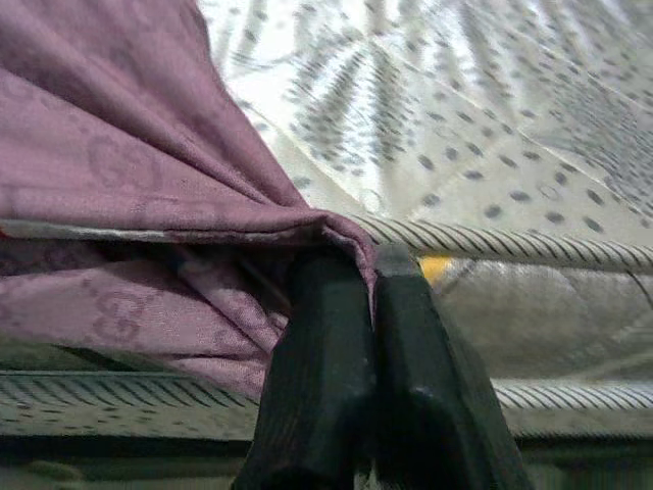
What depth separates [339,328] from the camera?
0.203 ft

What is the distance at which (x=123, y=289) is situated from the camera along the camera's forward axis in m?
0.089

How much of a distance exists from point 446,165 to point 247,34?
121 millimetres

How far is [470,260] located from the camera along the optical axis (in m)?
0.155

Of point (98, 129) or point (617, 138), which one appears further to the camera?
point (617, 138)

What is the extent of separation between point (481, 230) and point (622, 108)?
161 mm

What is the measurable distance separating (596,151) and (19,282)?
0.800 ft

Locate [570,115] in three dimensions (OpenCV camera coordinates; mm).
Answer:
(135, -69, 228)

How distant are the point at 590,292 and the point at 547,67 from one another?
15.7cm

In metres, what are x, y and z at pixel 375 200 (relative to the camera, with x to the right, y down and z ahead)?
(0.019, -0.016, 0.162)

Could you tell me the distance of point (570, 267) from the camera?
16.4cm

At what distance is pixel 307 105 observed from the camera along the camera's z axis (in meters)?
0.188

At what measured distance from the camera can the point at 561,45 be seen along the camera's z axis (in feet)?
0.910

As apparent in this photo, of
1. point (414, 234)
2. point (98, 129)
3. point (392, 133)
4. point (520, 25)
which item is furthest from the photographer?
point (520, 25)

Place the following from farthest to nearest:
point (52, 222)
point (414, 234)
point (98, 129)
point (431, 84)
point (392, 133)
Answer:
point (431, 84) > point (392, 133) > point (414, 234) > point (98, 129) > point (52, 222)

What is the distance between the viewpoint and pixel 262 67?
7.76 inches

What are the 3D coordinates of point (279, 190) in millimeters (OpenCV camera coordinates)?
(-13, -14, 115)

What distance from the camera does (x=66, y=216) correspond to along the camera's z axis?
0.081 m

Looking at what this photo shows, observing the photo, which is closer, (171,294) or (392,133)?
(171,294)

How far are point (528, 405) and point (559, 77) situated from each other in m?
0.191

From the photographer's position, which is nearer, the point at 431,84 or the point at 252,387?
the point at 252,387

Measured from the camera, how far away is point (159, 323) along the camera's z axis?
0.089 meters

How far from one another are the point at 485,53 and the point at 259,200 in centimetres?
20.7
